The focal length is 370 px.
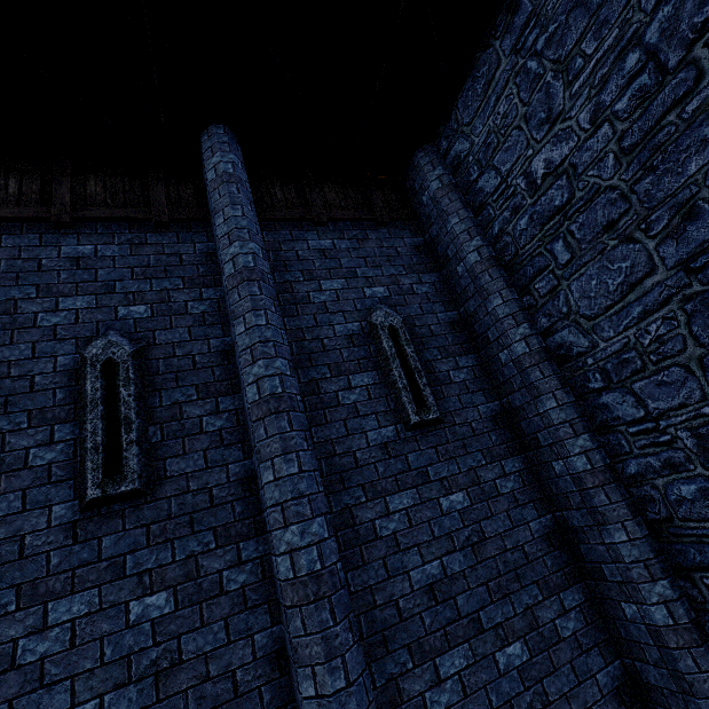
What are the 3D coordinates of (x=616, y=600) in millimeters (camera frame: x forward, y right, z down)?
(4033, 2832, 2658)

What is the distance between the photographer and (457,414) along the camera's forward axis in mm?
4887

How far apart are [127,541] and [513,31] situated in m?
7.12

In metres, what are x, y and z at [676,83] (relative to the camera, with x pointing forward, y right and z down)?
(3.19, 2.81, -2.37)

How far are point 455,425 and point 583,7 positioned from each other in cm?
477

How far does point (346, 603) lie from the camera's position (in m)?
2.96

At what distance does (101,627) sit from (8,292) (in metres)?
3.50

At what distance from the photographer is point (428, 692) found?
11.3ft

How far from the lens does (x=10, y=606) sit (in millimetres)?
2905

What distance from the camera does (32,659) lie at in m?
2.81

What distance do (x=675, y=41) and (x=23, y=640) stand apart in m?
7.26

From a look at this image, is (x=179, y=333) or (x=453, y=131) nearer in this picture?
(x=179, y=333)

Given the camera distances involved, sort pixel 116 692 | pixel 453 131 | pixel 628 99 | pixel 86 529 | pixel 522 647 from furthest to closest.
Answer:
pixel 453 131 > pixel 522 647 > pixel 628 99 > pixel 86 529 > pixel 116 692

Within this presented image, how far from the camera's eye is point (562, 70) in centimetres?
407

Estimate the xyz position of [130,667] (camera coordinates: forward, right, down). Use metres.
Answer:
(2.95, -1.80, 2.50)

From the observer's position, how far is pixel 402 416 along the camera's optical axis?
4.60 meters

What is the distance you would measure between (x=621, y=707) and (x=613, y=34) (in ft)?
22.2

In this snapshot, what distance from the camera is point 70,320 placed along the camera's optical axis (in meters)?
4.01

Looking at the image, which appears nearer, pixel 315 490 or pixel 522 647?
pixel 315 490

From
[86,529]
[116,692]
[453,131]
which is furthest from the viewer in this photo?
[453,131]

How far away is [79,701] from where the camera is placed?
2789 millimetres

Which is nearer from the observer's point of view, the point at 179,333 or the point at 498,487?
the point at 179,333

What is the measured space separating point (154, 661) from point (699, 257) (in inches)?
226
